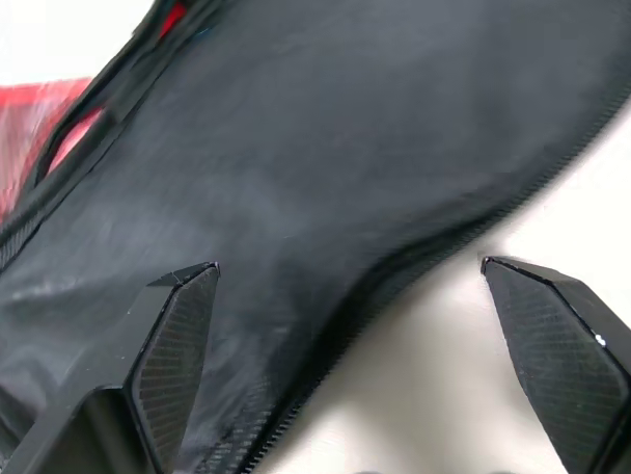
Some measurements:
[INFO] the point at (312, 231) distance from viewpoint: 12.7 centimeters
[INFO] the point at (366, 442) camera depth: 11.5 centimeters
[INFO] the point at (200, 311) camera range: 8.8 centimeters
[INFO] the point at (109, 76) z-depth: 19.6 centimeters
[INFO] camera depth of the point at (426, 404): 11.5 centimeters
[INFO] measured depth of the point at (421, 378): 11.7 centimeters
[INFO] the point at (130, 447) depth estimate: 6.2 centimeters
